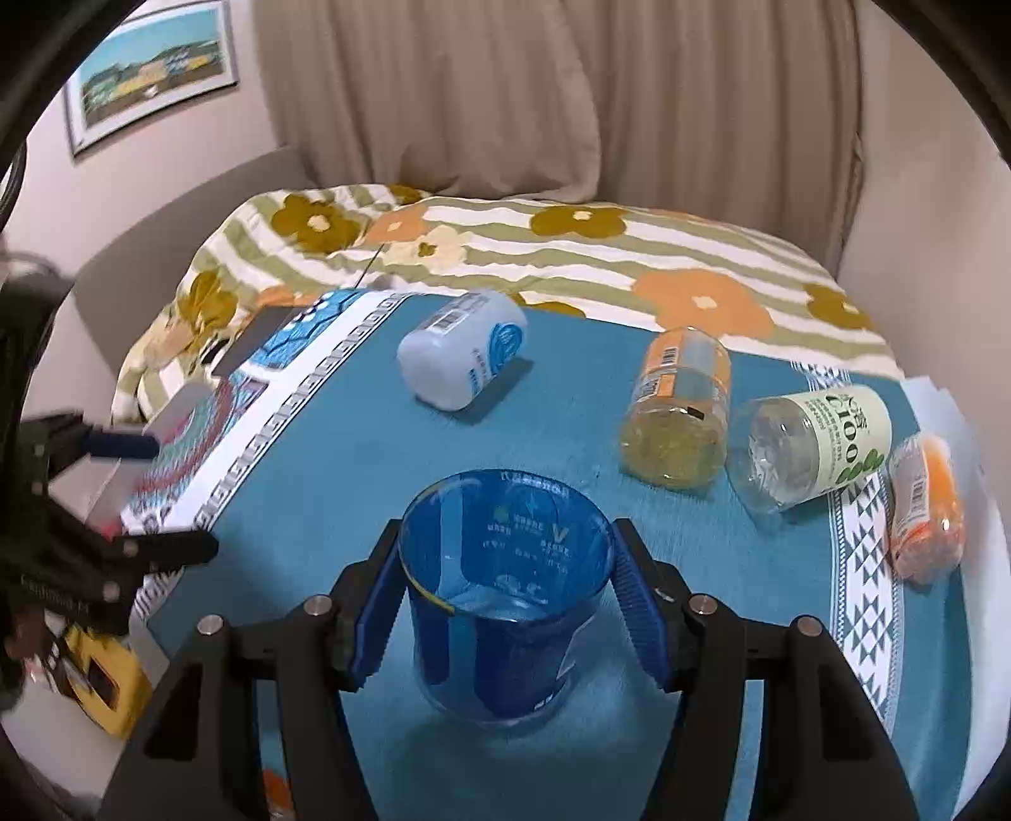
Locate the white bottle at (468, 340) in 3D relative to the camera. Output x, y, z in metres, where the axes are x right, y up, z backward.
[-0.023, 0.055, -0.232]
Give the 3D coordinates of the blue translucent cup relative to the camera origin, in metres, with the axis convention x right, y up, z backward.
[0.000, -0.044, -0.130]
